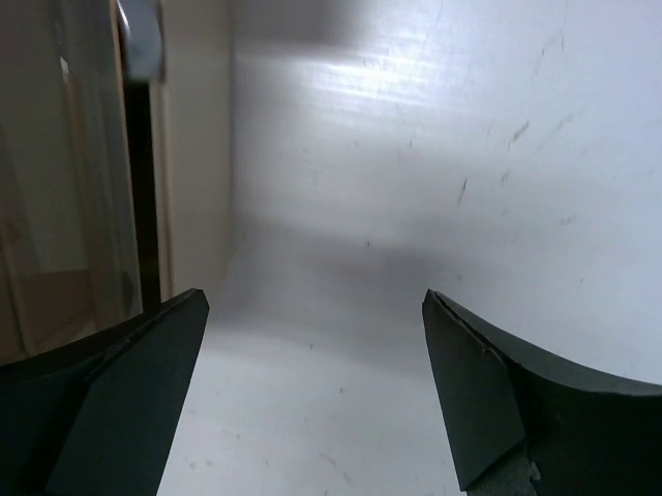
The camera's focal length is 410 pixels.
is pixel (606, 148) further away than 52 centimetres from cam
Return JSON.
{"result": false}
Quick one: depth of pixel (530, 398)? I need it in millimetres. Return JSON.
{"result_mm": 72}
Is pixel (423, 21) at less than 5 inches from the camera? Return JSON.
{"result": false}
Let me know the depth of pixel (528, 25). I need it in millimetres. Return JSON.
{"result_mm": 209}
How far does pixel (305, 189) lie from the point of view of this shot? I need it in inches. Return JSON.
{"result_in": 10}
